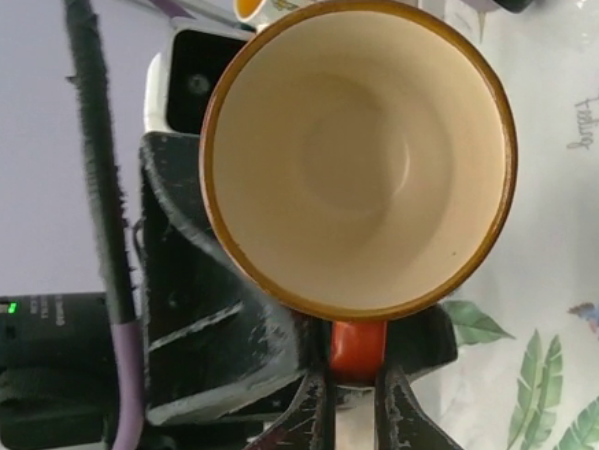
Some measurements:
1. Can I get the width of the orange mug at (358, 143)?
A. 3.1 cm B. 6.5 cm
B
